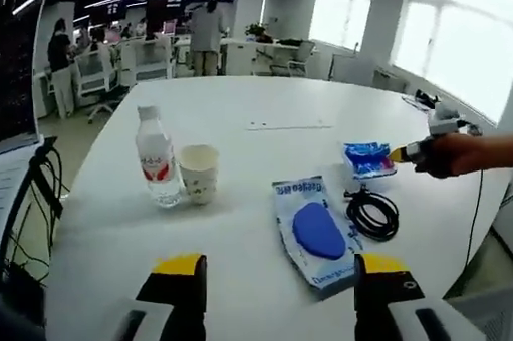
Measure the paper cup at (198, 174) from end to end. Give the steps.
Actual size: about 9.4 cm
Edge pixels: (198, 145), (198, 203)
Apparent size = 203 - 145 = 58 px
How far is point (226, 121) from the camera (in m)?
0.59
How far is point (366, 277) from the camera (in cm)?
7.9
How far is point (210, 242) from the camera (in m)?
0.28
